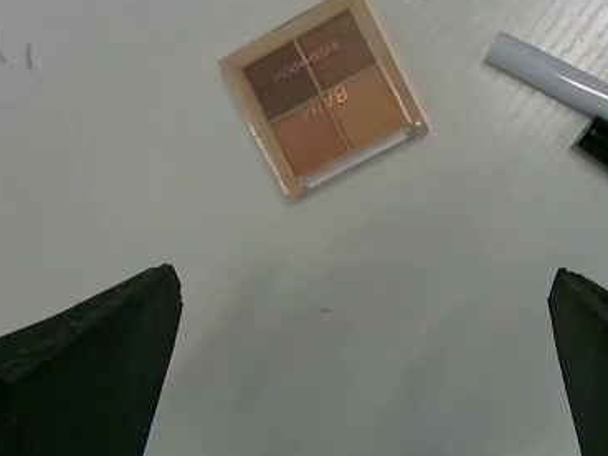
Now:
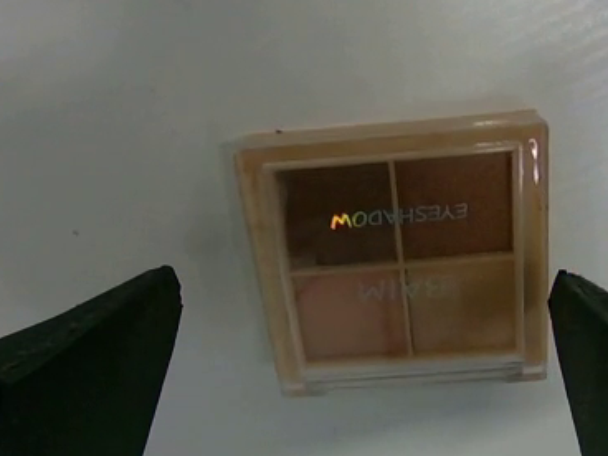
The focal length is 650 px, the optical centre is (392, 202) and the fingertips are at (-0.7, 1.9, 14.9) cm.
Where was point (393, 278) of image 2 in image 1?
[318, 101]
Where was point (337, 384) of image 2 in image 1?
[318, 183]
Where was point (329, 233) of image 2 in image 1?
[278, 88]
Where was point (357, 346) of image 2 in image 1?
[319, 155]
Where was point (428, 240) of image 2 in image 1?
[328, 71]
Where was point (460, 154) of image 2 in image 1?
[325, 21]
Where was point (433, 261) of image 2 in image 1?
[338, 85]
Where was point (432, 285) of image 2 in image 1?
[341, 97]
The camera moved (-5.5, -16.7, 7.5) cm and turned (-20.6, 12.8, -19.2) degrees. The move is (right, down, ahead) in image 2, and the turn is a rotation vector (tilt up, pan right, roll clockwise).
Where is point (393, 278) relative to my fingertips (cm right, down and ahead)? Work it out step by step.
Match in image 1: (318, 101)
Lens distortion: small
Without the rotation = (318, 101) rotated by (20.6, -12.8, 19.2) degrees = (234, -225)
Parallax in y = -225 - 278 = -503 px
Pixels from centre = -225 - 202 = -427 px
Depth = (focal length · move down - pixels from centre · move ahead) / parallax = (650 · (-16.7) - (-427) · 7.5) / (-503) = (-10855 - (-3202.5)) / (-503) = -7652.5 / (-503) = 15.2 cm
Right of the camera = (x - centre x) · depth / focal length = (393 - 392) · 15.2 / 650 = 0.0 cm
Down from the camera = (y - centre y) · depth / focal length = (278 - 202) · 15.2 / 650 = 1.8 cm
From the fingertips = (right, down, depth) - fingertips = (0.0, 1.8, 15.2) - (-0.7, 1.9, 14.9) = (0.7, -0.1, 0.3) cm
Between the fingers? yes
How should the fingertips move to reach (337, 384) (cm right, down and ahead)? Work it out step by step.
Match in image 1: (318, 183)
Lens distortion: small
Without the rotation = (318, 183) rotated by (20.6, -12.8, 19.2) degrees = (207, -123)
Parallax in y = -123 - 384 = -507 px
Pixels from centre = -123 - 202 = -325 px
Depth = (focal length · move down - pixels from centre · move ahead) / parallax = (650 · (-16.7) - (-325) · 7.5) / (-507) = (-10855 - (-2437.5)) / (-507) = -8417.5 / (-507) = 16.6 cm
Right of the camera = (x - centre x) · depth / focal length = (337 - 392) · 16.6 / 650 = -1.4 cm
Down from the camera = (y - centre y) · depth / focal length = (384 - 202) · 16.6 / 650 = 4.6 cm
From the fingertips = (right, down, depth) - fingertips = (-1.4, 4.6, 16.6) - (-0.7, 1.9, 14.9) = (-0.7, 2.7, 1.7) cm
Between the fingers? no
